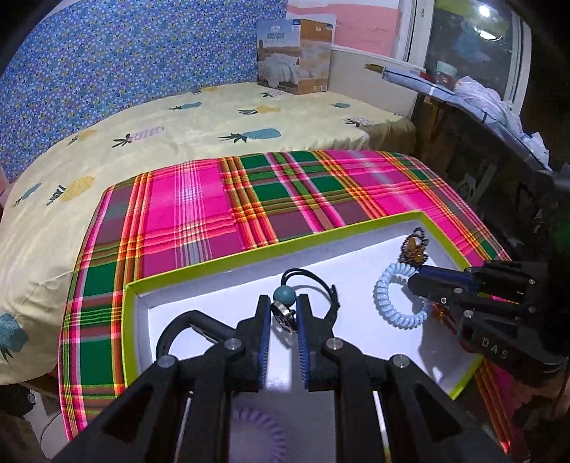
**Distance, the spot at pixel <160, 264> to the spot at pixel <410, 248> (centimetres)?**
22.4 centimeters.

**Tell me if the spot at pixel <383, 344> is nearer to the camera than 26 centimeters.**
Yep.

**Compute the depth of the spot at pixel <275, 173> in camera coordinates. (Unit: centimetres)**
27.7 centimeters.

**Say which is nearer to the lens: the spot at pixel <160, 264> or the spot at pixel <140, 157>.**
The spot at pixel <160, 264>.

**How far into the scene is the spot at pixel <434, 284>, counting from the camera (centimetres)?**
13.5 centimeters.

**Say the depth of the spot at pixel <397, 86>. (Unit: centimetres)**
87.3 centimeters.

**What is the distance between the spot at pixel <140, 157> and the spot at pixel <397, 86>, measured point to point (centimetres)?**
129.9 centimeters.

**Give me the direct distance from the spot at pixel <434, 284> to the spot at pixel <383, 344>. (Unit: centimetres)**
6.0 centimeters.

